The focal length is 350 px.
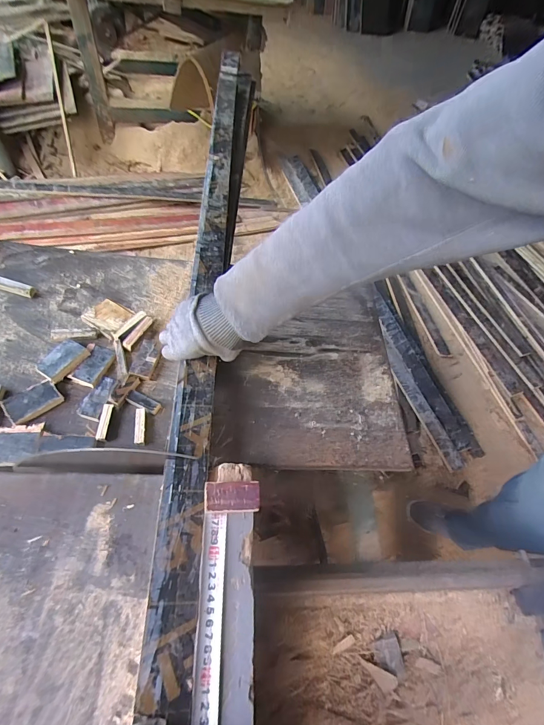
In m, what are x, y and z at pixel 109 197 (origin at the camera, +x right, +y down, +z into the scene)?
(-0.744, -0.755, 1.586)

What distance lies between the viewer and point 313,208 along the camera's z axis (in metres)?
0.36

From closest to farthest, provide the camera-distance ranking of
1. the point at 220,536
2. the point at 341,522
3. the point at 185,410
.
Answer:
1. the point at 220,536
2. the point at 185,410
3. the point at 341,522

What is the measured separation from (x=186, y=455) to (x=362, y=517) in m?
0.89

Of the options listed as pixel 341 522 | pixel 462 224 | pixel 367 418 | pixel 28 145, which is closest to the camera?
pixel 462 224

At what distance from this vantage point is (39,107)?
143.4 cm

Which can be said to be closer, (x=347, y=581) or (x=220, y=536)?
(x=220, y=536)

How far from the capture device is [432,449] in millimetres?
1360

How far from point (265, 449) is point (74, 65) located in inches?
85.49

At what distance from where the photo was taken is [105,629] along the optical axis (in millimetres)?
364

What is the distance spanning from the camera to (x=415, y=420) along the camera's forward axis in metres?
1.41

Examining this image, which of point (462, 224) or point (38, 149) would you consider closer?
point (462, 224)

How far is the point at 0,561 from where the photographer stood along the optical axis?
372 millimetres

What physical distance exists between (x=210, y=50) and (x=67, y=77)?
665mm

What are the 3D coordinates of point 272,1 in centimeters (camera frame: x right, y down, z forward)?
(0.1, -136.0, 132.7)

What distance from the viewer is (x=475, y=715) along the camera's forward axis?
452mm

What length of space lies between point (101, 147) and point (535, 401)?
2349 millimetres

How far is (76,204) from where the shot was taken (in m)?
1.52

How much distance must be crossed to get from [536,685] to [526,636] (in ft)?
0.18

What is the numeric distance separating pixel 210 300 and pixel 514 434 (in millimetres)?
1536

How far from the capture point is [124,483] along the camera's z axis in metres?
0.43

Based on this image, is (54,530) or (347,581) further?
(347,581)

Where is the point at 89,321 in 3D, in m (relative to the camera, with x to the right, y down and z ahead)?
(-0.286, -0.064, 0.540)
